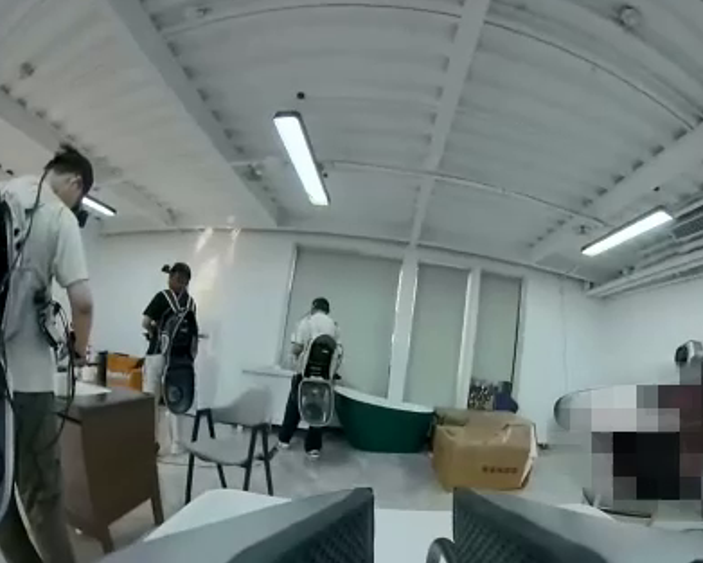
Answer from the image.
### Range to the spot at [509, 382], in feet?
11.3 feet

### Range to the spot at [455, 398], in feet?
11.3 feet

### Range to the spot at [378, 126], in feet?
7.5 feet

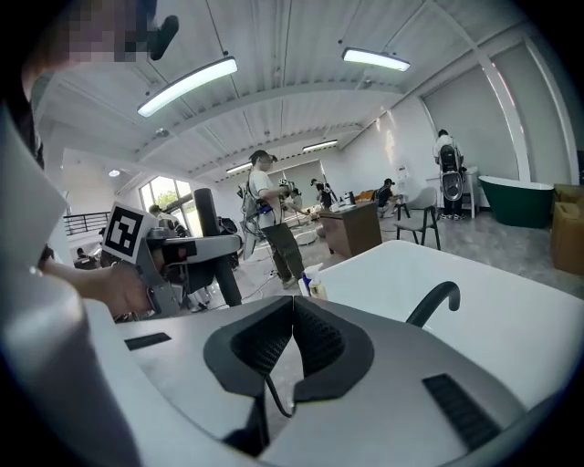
### Range to the spot at [293, 128], in feet?
10.6 feet

### Range to the spot at [368, 210], in feet?
5.0 feet

### Range to the spot at [375, 218], in feet?
5.0 feet

